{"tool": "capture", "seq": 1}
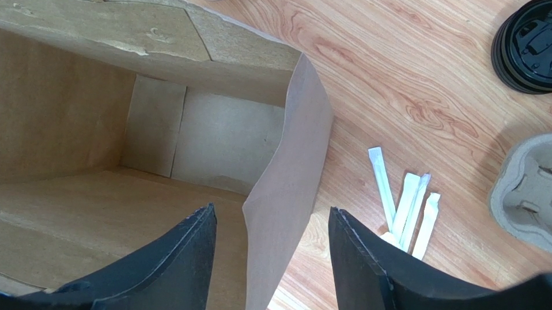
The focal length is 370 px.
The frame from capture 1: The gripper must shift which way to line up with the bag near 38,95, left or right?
Left.

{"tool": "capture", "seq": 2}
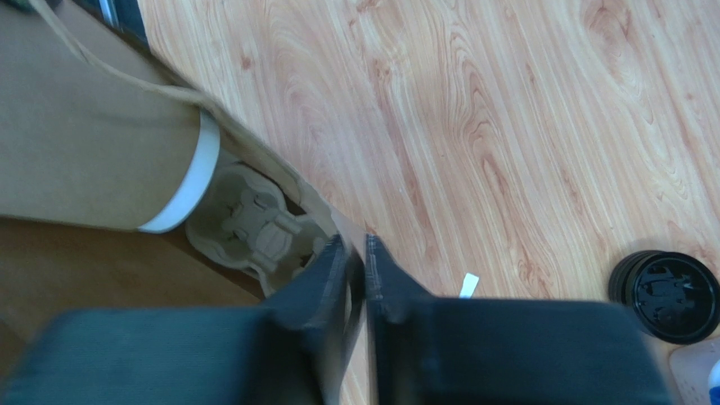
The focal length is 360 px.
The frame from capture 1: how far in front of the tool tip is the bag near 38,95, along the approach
Roughly 7.3 in.

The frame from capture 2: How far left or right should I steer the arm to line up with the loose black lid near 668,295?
12.9 in right.

